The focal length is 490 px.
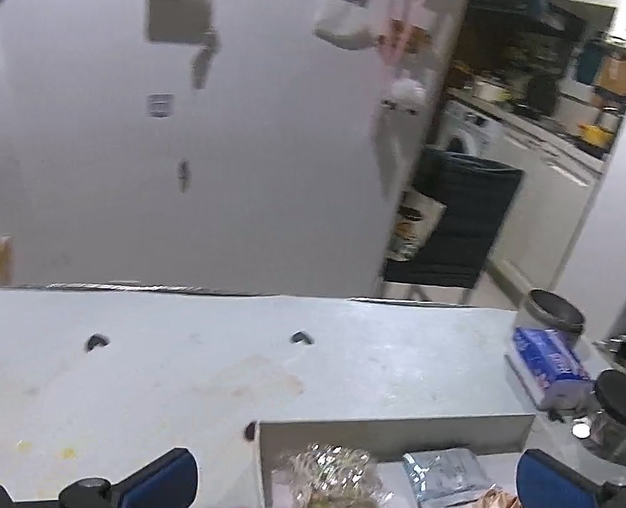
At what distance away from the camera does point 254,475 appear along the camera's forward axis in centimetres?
40.9

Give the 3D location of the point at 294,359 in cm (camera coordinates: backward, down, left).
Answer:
(-57.1, 12.5, 2.3)

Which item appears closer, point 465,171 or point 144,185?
point 144,185

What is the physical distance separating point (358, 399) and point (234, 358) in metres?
0.151

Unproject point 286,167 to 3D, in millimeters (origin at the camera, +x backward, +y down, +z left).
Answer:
(-1228, -223, 70)

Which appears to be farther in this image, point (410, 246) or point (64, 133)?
point (410, 246)

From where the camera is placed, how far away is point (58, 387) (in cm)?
45.2

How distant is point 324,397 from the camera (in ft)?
1.708

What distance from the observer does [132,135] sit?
111.2 cm

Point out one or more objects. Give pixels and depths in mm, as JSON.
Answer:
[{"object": "shallow white box", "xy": [396, 429], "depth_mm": 443}, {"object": "silver-blue pouch", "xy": [439, 476], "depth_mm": 430}, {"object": "table", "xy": [163, 380], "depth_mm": 496}]

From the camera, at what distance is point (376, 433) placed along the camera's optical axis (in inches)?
17.33

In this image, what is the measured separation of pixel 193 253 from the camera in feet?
4.205

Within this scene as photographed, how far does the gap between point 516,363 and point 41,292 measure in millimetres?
668

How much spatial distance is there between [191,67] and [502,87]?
2.394 m

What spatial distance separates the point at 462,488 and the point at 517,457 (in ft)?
0.335

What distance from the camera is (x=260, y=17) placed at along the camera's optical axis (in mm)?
1033

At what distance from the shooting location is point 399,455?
1.492 ft
